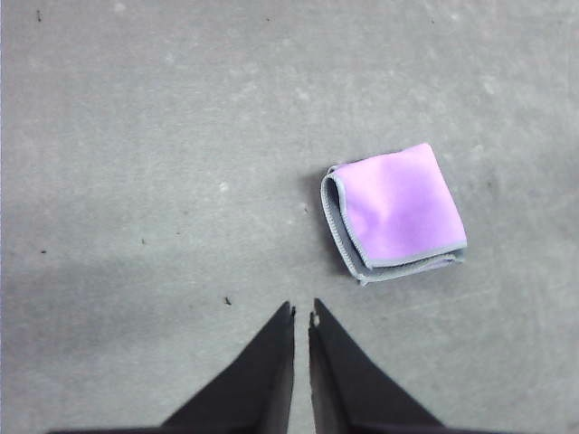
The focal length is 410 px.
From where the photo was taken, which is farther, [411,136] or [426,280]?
[411,136]

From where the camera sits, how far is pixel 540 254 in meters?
0.444

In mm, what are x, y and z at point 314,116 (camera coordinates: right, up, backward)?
(14, 110, -449)

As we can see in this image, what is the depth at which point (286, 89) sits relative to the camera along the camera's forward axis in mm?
455

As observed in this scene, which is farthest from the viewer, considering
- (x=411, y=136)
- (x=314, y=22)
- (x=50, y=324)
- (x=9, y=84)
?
(x=314, y=22)

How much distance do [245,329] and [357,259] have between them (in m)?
0.114

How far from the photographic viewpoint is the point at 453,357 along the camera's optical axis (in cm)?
37.5

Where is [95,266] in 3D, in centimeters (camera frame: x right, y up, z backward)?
(-16.5, -4.0, -33.2)

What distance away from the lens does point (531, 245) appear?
44.6 centimetres

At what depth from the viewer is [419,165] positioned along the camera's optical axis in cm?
41.3

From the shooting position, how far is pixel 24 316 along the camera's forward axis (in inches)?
12.03

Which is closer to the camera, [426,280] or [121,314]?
[121,314]

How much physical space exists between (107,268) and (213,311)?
9.2 centimetres

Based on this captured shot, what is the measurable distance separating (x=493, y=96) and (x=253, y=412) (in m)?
0.555

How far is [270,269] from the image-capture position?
366mm

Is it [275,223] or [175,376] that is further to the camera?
[275,223]

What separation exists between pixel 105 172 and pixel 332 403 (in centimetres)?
34.7

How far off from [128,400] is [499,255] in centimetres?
36.9

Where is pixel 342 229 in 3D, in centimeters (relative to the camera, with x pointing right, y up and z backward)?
(3.8, -1.2, -38.1)

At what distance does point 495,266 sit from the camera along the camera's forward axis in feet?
1.395

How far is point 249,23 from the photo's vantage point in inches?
18.94

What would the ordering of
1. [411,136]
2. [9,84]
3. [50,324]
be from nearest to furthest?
[50,324] < [9,84] < [411,136]

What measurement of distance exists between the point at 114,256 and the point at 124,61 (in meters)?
0.207
